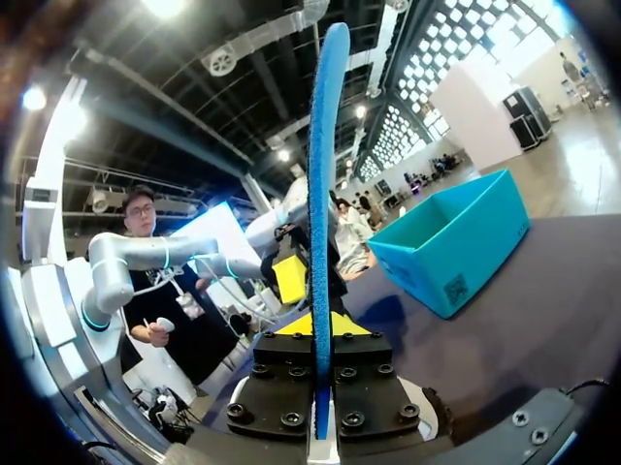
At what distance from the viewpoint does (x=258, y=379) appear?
0.199 feet

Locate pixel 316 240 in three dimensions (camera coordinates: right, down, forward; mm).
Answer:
(-3, 1, 73)

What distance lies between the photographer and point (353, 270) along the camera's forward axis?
1467mm

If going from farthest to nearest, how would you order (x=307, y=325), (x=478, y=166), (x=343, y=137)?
1. (x=343, y=137)
2. (x=478, y=166)
3. (x=307, y=325)

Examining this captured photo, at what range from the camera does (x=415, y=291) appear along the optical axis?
37.9 centimetres

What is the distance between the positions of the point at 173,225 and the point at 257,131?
177.40 inches

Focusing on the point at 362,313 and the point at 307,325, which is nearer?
the point at 307,325

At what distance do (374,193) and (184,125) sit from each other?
22.798 feet

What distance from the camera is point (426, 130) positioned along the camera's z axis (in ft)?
20.425

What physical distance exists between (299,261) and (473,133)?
608.5cm

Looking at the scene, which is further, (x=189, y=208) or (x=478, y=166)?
(x=189, y=208)

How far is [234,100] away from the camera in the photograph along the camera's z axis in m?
4.261

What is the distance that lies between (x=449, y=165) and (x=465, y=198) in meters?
7.535

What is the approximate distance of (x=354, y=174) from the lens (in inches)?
327.46

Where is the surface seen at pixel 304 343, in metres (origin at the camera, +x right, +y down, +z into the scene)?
(-0.009, 0.045, 0.079)

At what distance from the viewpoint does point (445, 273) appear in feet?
0.900

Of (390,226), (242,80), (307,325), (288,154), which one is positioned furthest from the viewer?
(288,154)

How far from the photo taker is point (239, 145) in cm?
608.5

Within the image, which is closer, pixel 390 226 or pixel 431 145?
pixel 390 226

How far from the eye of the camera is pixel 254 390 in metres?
0.054

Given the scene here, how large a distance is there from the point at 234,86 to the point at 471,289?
5.962 meters

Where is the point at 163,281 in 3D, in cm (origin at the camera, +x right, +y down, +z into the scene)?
(-72.7, 19.5, 69.8)

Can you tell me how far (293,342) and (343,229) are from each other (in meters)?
1.622
